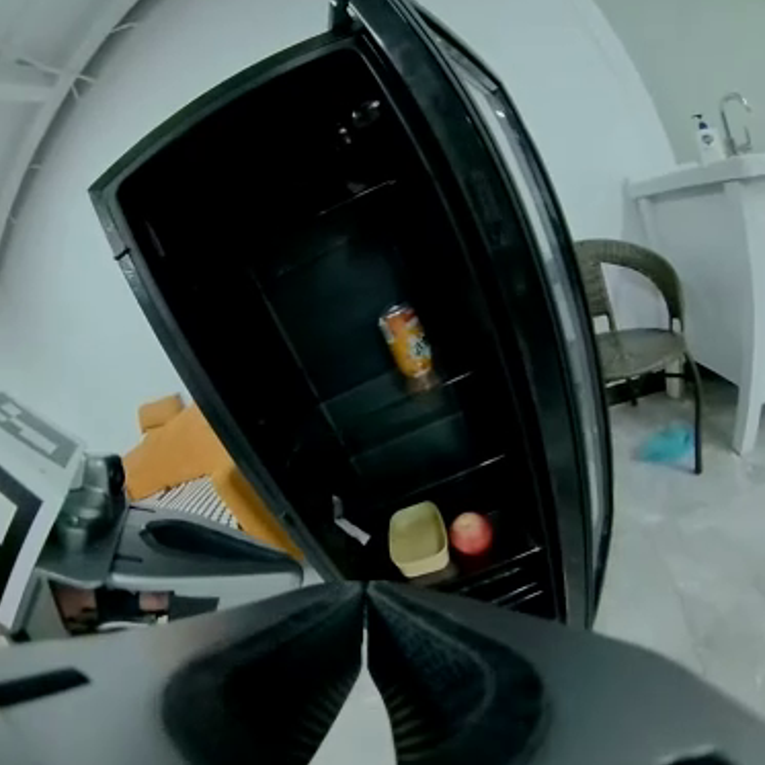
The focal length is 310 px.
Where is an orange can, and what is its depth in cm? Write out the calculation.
Position in the image: (407, 343)
Edges: (390, 307), (424, 375)
Size in the image = sqrt((424 - 390)**2 + (375 - 307)**2) = 76 px
Actual size ~ 12.4 cm
Depth = focal length * actual size / size in the image = 310 * 12.4 / 76 = 50.6 cm
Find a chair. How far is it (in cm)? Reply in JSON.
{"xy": [642, 351], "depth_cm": 63.5}
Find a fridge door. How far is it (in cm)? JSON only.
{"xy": [499, 255], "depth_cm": 25.2}
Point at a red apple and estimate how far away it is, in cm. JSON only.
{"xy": [468, 536], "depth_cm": 53.0}
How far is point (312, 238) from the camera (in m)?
0.54
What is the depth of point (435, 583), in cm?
54.9
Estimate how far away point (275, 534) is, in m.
0.92
